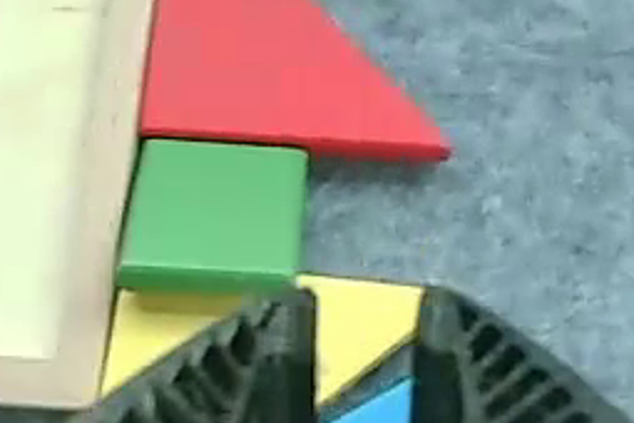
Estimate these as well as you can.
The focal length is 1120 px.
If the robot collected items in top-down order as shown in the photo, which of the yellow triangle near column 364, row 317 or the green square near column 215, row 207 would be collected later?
The yellow triangle
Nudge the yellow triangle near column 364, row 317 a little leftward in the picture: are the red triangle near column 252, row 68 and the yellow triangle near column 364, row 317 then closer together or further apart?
Closer together
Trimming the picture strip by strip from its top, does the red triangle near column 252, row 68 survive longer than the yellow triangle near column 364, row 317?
No
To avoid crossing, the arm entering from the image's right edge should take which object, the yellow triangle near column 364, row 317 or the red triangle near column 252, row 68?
The yellow triangle
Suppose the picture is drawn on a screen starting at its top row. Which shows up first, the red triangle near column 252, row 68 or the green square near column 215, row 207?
The red triangle
